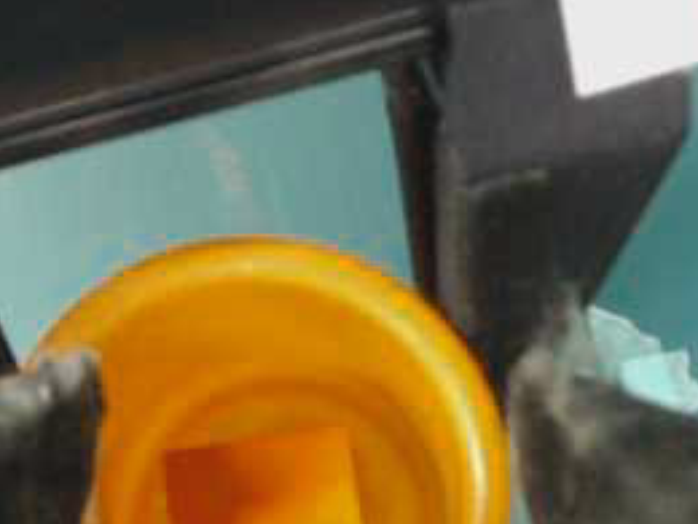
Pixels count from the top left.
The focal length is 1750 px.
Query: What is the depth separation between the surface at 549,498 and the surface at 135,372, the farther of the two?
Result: I'd say 54 millimeters.
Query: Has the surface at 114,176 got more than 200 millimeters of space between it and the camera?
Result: yes
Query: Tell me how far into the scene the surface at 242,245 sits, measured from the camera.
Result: It's roughly 186 millimeters from the lens.
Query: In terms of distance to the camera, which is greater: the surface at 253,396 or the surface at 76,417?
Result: The surface at 253,396, it's more distant.
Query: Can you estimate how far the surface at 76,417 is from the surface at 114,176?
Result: Looks like 179 millimeters.
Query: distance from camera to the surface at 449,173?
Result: Looks like 181 millimeters.
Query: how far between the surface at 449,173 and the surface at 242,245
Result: Around 24 millimeters, point to point.
